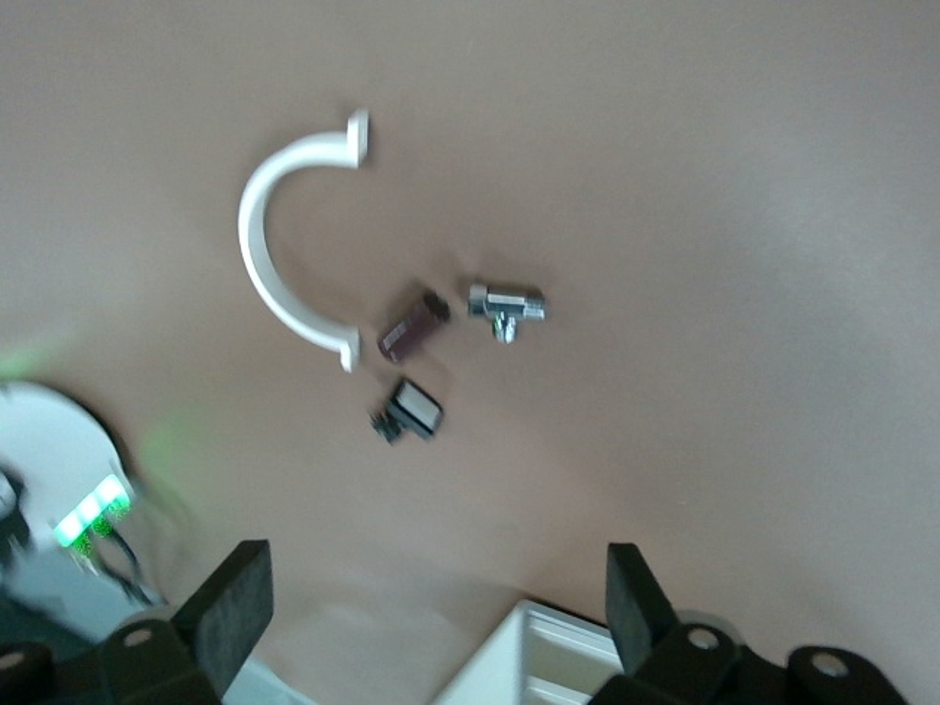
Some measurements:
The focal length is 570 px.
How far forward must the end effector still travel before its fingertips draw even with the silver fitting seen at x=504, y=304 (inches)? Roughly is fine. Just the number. 11
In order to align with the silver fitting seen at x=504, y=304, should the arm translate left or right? right
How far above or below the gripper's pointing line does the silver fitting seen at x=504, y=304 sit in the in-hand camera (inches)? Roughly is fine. 3 up
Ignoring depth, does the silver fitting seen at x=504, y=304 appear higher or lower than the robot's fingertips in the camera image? higher
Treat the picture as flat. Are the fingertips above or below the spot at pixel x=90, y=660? above
